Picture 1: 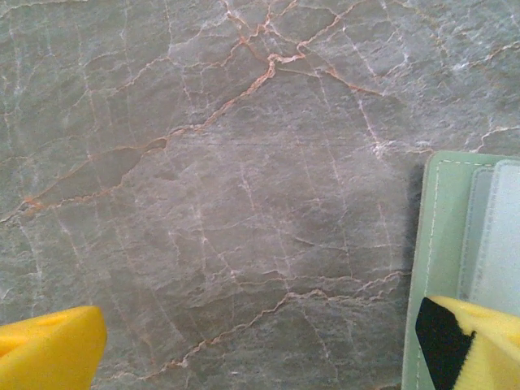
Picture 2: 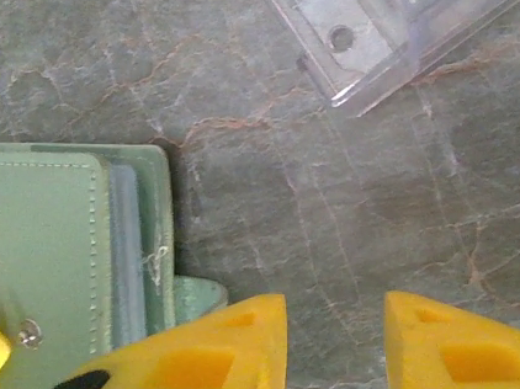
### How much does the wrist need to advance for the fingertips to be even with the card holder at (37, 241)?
The card holder at (37, 241) is 4 cm ahead.

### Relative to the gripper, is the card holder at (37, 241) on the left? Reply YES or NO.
YES

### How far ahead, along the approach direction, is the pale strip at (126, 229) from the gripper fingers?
Around 4 cm forward.

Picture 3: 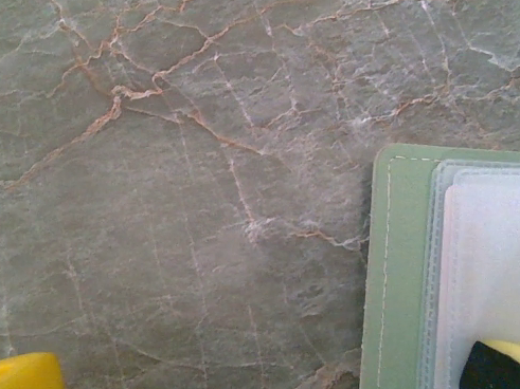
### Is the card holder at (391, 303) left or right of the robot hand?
My answer: right.

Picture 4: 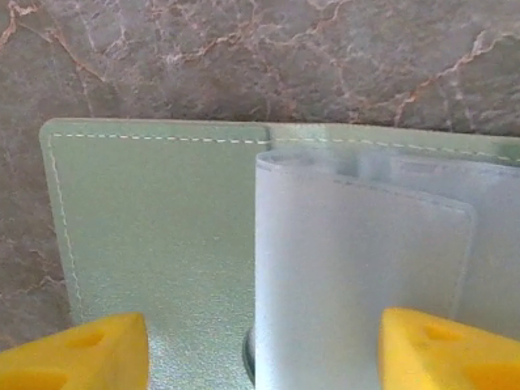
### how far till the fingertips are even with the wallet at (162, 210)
It's 5 cm.

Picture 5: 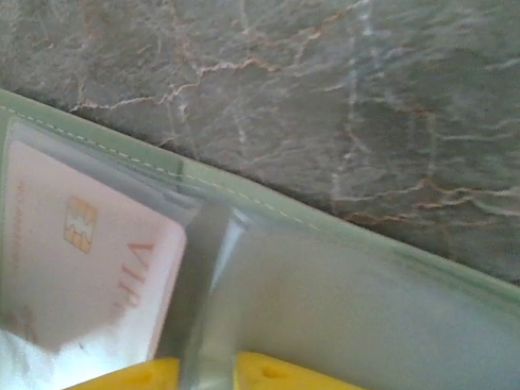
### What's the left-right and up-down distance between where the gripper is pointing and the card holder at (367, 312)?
Move the gripper 3 cm to the right and 2 cm up.

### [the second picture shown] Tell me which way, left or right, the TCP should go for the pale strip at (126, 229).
Confirmed: left.

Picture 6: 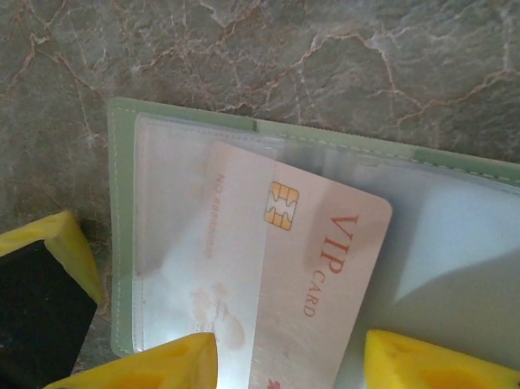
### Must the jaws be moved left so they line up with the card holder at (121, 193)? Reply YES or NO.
YES

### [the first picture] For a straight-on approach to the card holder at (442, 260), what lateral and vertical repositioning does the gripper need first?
Move the gripper 6 cm to the right and 1 cm up.

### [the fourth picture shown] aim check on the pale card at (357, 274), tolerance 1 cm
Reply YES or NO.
NO

